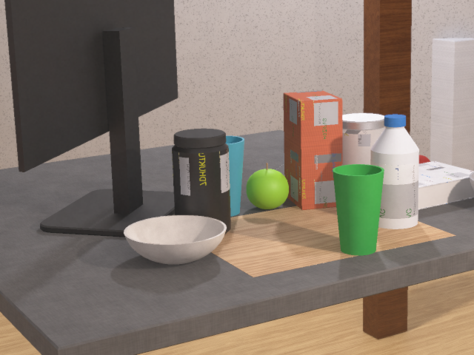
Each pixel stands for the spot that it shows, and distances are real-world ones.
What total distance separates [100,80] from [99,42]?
0.05 m

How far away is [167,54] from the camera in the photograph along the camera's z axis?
165.0 cm

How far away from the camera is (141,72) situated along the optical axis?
5.038 feet

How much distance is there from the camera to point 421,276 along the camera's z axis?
122.9 cm

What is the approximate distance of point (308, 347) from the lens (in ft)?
10.35

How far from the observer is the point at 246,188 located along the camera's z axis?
147.2cm

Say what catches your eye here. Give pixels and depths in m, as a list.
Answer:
- cup [358, 206]: 1.232 m
- bowl [175, 234]: 1.313 m

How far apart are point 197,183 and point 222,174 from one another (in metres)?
0.04

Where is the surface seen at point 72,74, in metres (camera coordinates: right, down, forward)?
(-0.219, -0.138, 1.299)

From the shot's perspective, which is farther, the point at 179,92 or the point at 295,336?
the point at 179,92

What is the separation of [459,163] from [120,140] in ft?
9.02

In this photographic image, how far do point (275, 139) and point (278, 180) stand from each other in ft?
1.81

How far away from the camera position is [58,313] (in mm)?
1088

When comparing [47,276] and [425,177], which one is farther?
[425,177]

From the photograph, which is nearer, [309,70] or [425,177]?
[425,177]

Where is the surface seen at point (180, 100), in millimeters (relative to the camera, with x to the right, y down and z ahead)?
(-241, -326, 4136)

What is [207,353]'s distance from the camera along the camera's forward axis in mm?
3126

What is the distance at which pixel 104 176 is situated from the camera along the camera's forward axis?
172.4 centimetres
